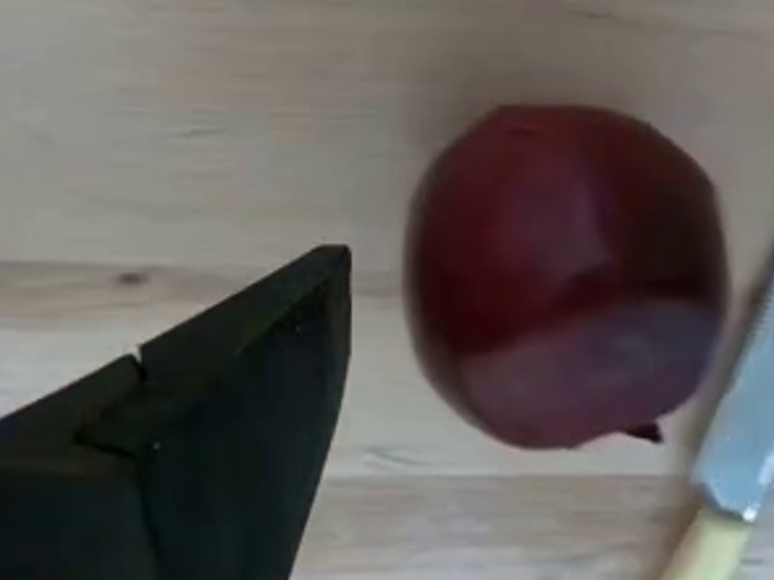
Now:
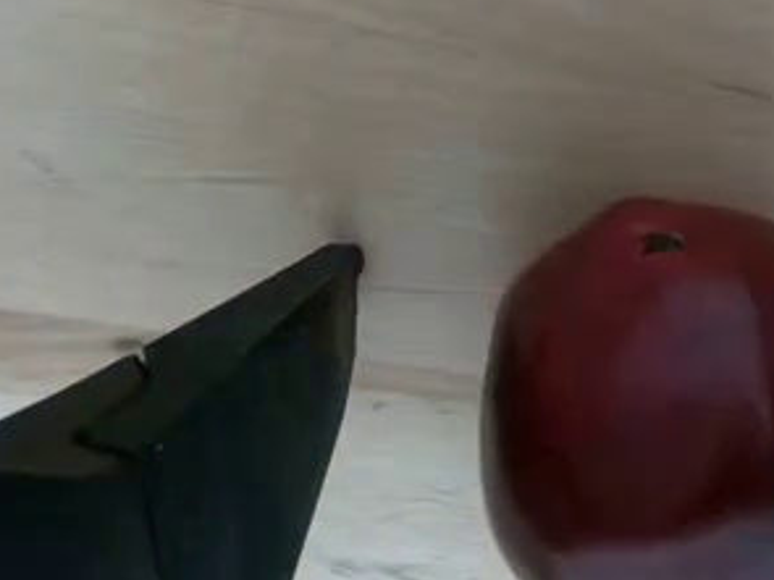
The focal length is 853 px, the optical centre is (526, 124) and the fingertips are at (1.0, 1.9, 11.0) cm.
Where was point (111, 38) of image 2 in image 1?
[82, 28]
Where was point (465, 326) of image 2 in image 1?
[386, 223]
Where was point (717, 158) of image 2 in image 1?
[578, 69]
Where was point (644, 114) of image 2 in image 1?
[512, 39]
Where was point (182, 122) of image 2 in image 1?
[149, 89]
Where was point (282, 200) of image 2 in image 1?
[237, 145]
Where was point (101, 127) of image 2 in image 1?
[86, 101]
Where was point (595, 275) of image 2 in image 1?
[477, 168]
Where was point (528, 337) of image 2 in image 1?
[433, 224]
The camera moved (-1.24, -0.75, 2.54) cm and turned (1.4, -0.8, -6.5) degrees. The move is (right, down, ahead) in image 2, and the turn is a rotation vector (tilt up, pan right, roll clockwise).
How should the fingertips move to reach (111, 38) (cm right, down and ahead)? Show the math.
Match in image 1: (82, 28)
Lens distortion: small
With the camera's turn undone = (82, 28) rotated by (-1.4, 0.8, 6.5) degrees = (111, 1)
Parallax in y = 1 - 38 = -37 px
Pixels from centre = 1 - 124 = -123 px
Depth = (focal length × move down - pixels from centre × move ahead) / parallax = (853 × (-0.75) - (-123) × 2.54) / (-37) = (-639.75 - (-312.42)) / (-37) = -327.33 / (-37) = 8.8 cm
Right of the camera = (x - centre x) × depth / focal length = (111 - 526) × 8.8 / 853 = -4.3 cm
Down from the camera = (y - centre y) × depth / focal length = (38 - 124) × 8.8 / 853 = -0.9 cm
From the fingertips = (right, down, depth) - fingertips = (-4.3, -0.9, 8.8) - (1.0, 1.9, 11.0) = (-5.3, -2.8, -2.2) cm
Between the fingers? no
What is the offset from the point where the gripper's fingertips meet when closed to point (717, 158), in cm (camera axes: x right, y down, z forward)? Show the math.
Match in image 1: (578, 69)
Lens distortion: small
With the camera's turn undone = (578, 69) rotated by (-1.4, 0.8, 6.5) degrees = (595, 97)
Parallax in x = 595 - 717 = -122 px
Pixels from centre = 595 - 526 = 69 px
Depth = (focal length × move right - pixels from centre × move ahead) / parallax = (853 × (-1.24) - 69 × 2.54) / (-122) = (-1057.72 - 175.26) / (-122) = -1232.98 / (-122) = 10.1 cm
Right of the camera = (x - centre x) × depth / focal length = (717 - 526) × 10.1 / 853 = 2.3 cm
Down from the camera = (y - centre y) × depth / focal length = (158 - 124) × 10.1 / 853 = 0.4 cm
From the fingertips = (right, down, depth) - fingertips = (2.3, 0.4, 10.1) - (1.0, 1.9, 11.0) = (1.3, -1.5, -0.9) cm
Between the fingers? maybe
